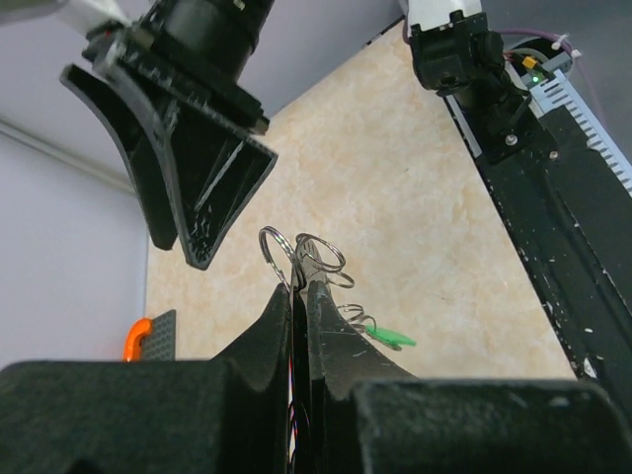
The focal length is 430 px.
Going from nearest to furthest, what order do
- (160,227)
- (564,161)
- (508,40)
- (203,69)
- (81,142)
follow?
1. (203,69)
2. (160,227)
3. (564,161)
4. (508,40)
5. (81,142)

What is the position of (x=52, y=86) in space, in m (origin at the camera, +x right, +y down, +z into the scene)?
(-0.494, -0.282, 0.778)

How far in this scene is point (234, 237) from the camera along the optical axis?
2.599 ft

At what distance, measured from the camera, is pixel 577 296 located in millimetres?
430

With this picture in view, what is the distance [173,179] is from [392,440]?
0.21m

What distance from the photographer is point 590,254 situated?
0.43 metres

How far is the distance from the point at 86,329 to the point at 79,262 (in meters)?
0.14

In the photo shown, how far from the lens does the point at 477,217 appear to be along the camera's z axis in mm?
524

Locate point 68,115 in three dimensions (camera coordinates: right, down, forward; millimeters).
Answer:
(-497, -245, 834)

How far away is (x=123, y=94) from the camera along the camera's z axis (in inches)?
7.71

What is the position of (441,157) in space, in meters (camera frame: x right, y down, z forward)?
(0.171, -0.108, 0.584)

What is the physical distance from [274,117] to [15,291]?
0.57m

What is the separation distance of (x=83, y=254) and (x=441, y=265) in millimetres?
718

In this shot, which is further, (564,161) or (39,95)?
(39,95)

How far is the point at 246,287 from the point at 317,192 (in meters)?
0.20

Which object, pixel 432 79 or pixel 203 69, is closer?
pixel 203 69

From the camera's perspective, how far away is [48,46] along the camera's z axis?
71.6 centimetres

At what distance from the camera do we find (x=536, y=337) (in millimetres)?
441

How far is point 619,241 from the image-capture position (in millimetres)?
422

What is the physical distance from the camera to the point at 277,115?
2.768 feet

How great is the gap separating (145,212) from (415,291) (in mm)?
365

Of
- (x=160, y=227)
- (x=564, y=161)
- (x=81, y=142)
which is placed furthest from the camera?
(x=81, y=142)
